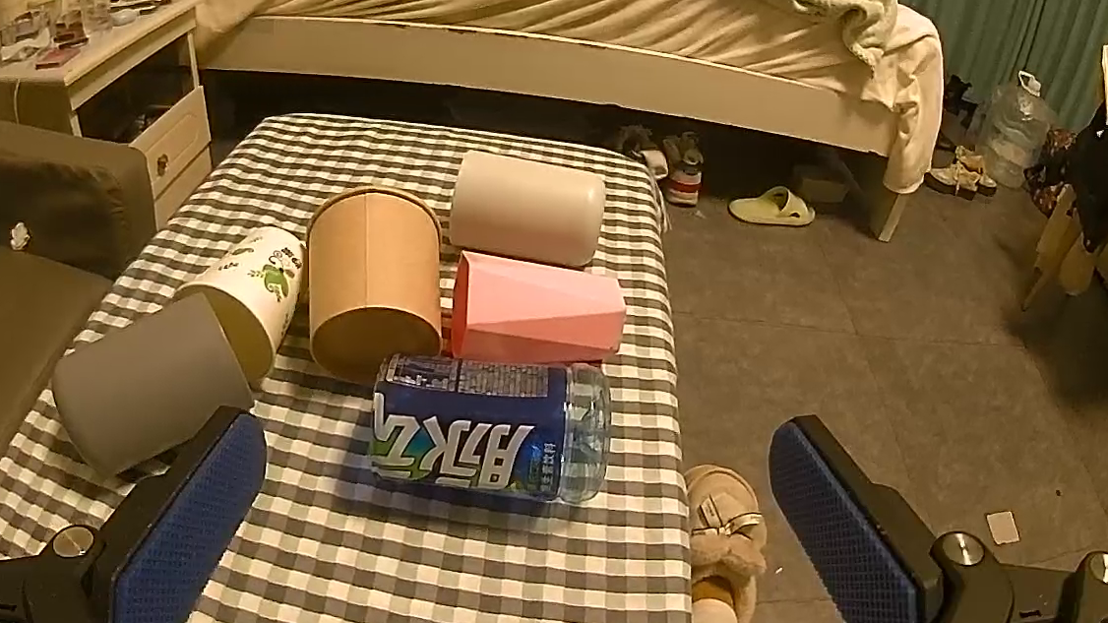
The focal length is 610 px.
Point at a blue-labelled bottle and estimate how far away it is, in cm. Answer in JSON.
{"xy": [468, 424], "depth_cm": 25.8}
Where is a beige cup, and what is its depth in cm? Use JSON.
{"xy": [255, 286], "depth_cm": 31.4}
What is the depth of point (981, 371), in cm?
109.1
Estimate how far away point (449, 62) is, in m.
1.279
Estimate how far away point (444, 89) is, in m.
1.501
